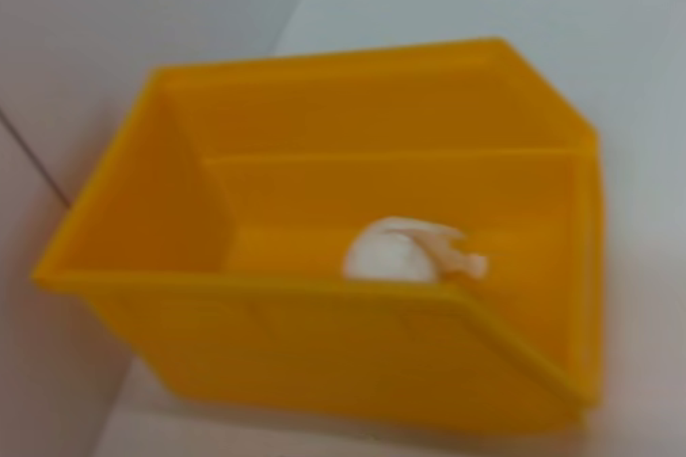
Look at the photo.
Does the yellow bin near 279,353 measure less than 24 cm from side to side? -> Yes
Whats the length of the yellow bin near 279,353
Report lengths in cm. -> 23.2 cm
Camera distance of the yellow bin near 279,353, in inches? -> 13.5 in
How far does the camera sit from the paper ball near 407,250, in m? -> 0.384 m
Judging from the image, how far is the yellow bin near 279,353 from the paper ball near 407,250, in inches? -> 3.2 in
